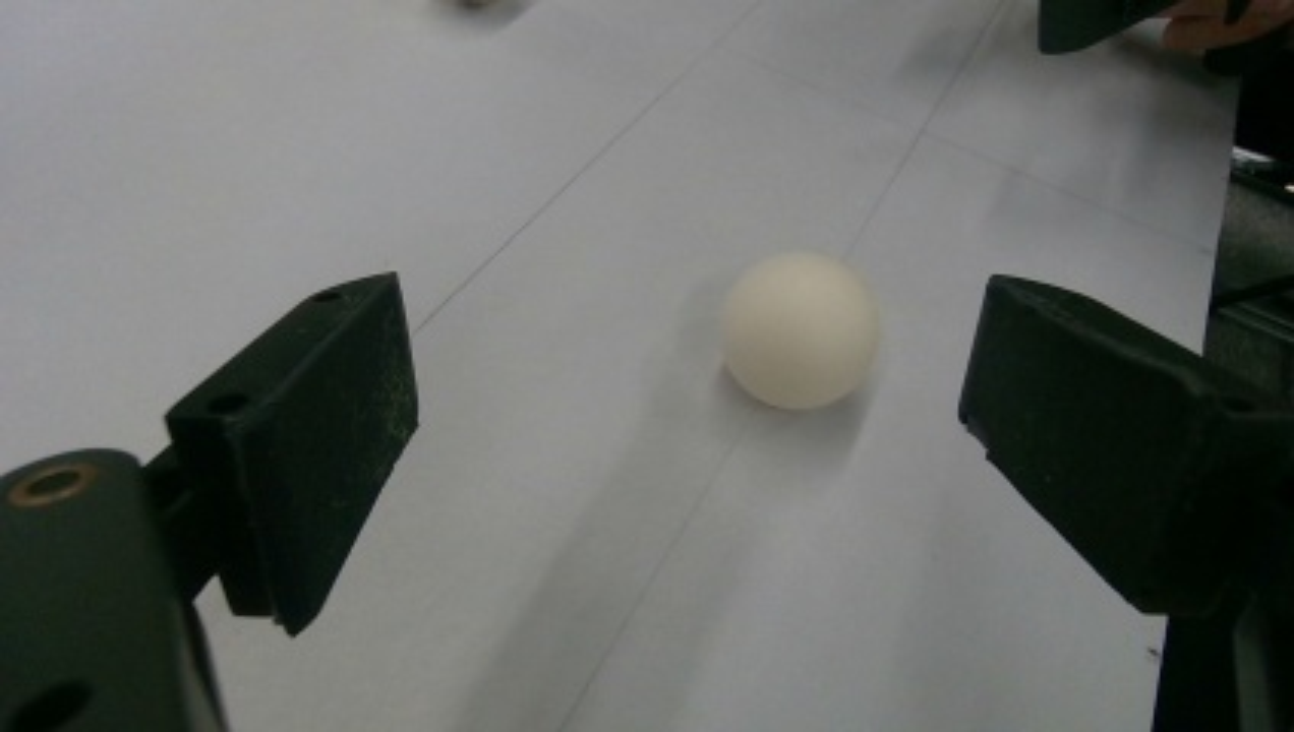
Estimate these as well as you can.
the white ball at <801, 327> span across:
3.7 centimetres
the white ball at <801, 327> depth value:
15.5 centimetres
